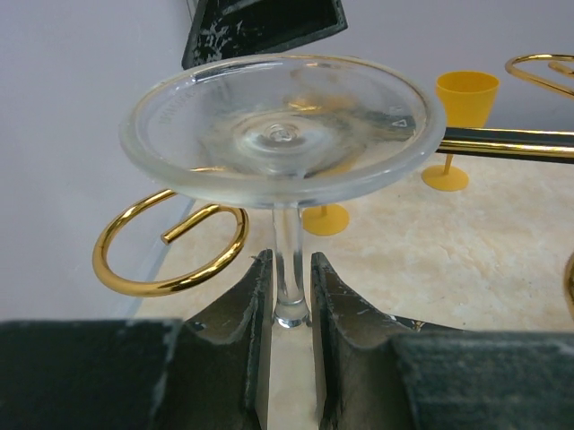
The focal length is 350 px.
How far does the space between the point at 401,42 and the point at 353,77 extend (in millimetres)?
567

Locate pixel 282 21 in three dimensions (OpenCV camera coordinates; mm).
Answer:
(-4, -86, 155)

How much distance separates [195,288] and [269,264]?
14.43 inches

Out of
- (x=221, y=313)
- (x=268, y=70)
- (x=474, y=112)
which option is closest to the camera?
(x=221, y=313)

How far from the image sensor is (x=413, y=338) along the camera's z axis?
0.109ft

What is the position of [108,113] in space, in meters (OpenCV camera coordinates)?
(-0.229, -0.128, 0.434)

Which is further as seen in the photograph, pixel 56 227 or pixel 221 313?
pixel 56 227

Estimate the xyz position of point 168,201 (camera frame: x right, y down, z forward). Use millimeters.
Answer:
(-201, -24, 569)

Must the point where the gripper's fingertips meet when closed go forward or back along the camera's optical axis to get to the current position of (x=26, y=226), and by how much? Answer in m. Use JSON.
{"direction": "forward", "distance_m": 0.181}

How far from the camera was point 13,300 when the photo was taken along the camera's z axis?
0.32 metres

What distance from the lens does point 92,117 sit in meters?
0.41

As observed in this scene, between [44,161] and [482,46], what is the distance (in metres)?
0.69

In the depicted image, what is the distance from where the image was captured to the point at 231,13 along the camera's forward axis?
0.503 feet

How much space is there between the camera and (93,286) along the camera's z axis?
413 mm

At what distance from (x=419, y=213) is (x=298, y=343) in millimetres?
276

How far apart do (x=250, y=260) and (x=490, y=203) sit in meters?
0.38

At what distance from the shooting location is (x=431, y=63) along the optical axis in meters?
0.64

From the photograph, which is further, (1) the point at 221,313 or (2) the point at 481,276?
(2) the point at 481,276

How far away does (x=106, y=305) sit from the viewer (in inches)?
17.00

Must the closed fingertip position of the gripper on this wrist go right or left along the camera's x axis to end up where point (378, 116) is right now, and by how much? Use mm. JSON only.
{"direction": "right", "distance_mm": 33}

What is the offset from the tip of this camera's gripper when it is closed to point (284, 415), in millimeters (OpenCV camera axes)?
(-8, 174, 187)

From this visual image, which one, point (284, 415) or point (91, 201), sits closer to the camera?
point (284, 415)

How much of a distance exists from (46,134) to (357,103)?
34.4 cm

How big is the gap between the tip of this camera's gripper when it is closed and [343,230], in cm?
37.9

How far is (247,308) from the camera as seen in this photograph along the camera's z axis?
0.09 m

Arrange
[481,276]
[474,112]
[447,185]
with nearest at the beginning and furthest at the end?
1. [481,276]
2. [474,112]
3. [447,185]

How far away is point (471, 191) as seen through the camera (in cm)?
56.2
